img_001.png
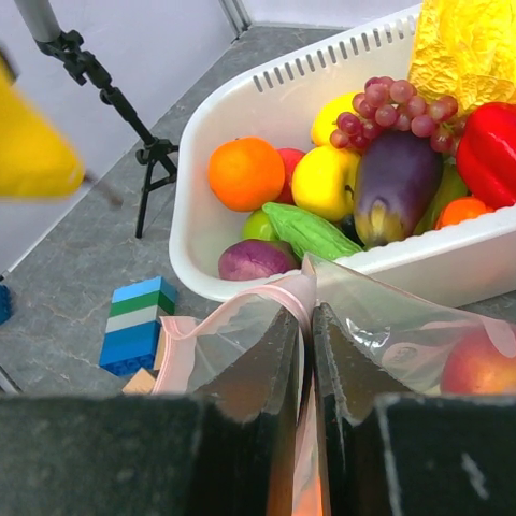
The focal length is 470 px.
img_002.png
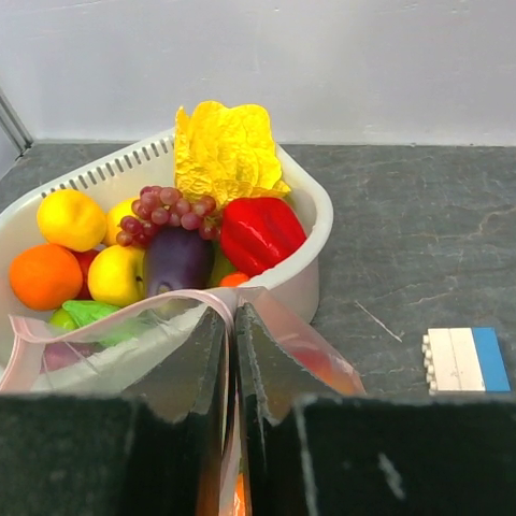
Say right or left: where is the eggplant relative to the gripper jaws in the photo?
left
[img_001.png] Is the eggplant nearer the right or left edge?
right
